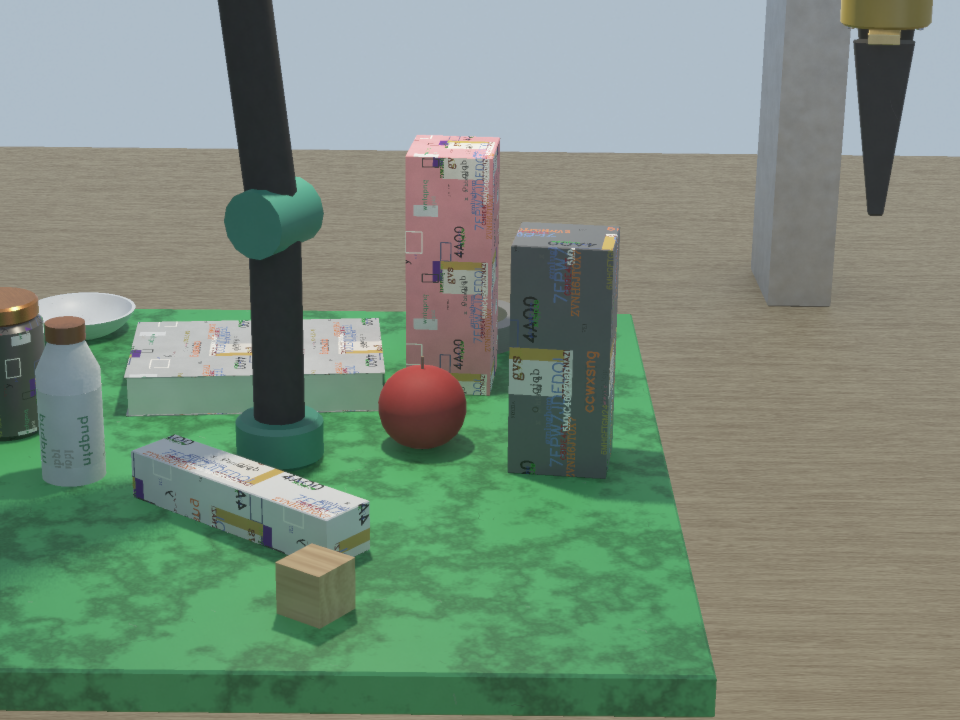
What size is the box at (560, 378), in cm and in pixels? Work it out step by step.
Actual size ≈ 19.4 cm
Endpoints: (557, 475), (566, 224)
Size in the image = √((566 − 557)² + (475 − 224)²) = 251 px
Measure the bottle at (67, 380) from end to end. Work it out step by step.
Actual size ≈ 12.9 cm
Endpoints: (64, 316), (74, 485)
Size in the image = √((74 − 64)² + (485 − 316)²) = 169 px
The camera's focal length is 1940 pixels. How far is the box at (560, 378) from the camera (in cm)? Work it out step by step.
Depth = focal length × actual size ÷ size in the image = 1940 × 19.4 ÷ 251 = 149.9 cm
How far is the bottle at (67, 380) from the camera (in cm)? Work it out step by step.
Depth = focal length × actual size ÷ size in the image = 1940 × 12.9 ÷ 169 = 148.1 cm
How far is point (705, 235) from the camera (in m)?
5.154
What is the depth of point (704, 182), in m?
5.698
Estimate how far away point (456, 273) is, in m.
1.637
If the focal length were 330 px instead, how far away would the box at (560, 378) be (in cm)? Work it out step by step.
Depth = focal length × actual size ÷ size in the image = 330 × 19.4 ÷ 251 = 25.5 cm
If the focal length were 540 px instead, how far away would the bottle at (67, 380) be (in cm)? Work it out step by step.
Depth = focal length × actual size ÷ size in the image = 540 × 12.9 ÷ 169 = 41.2 cm
